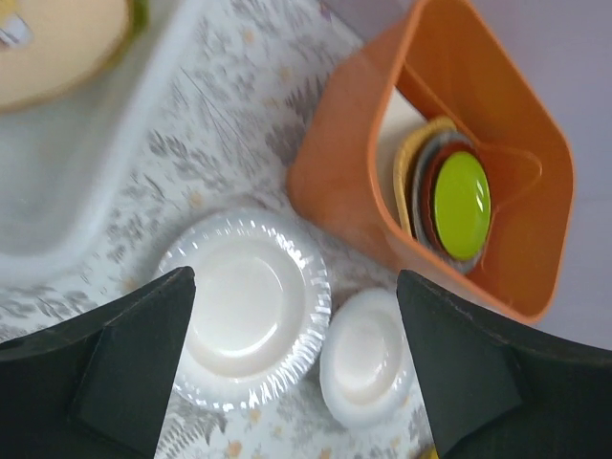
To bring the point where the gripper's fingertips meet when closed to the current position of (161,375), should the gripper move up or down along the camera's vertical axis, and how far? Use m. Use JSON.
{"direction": "down", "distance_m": 0.026}

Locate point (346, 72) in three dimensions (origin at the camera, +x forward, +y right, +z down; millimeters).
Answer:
(424, 55, -183)

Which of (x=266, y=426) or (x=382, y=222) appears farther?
(x=266, y=426)

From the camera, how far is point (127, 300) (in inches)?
4.19

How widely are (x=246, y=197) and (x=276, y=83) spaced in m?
0.147

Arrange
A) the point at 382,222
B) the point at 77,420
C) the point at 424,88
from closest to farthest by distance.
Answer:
1. the point at 77,420
2. the point at 382,222
3. the point at 424,88

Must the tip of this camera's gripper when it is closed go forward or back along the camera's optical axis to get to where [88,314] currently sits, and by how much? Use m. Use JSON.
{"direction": "back", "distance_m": 0.053}

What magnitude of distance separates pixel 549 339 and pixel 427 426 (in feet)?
2.057

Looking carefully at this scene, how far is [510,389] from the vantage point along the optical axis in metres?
0.071

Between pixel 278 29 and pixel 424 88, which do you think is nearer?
pixel 278 29

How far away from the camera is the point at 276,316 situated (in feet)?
1.478

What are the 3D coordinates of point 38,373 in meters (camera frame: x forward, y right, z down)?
(0.062, -0.044, 0.024)

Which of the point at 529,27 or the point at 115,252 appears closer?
the point at 115,252

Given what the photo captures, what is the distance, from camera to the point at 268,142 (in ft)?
1.470

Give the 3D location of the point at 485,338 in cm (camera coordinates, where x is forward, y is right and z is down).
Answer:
(8.1, 4.1, 2.3)

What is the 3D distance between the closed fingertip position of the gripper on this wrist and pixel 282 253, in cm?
29.2

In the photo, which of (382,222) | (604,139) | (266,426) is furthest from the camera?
(604,139)

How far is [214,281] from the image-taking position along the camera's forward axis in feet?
1.342

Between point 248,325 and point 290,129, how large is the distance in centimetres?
24.2

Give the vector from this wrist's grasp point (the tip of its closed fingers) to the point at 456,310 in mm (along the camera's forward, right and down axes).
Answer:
(-50, 43, 2)

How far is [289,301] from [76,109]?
29.6cm

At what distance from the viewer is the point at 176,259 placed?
13.94 inches

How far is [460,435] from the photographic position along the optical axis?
0.306ft

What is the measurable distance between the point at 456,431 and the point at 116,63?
0.396 m

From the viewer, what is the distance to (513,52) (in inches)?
19.44

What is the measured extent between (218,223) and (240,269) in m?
0.064

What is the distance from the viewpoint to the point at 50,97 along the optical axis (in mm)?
247
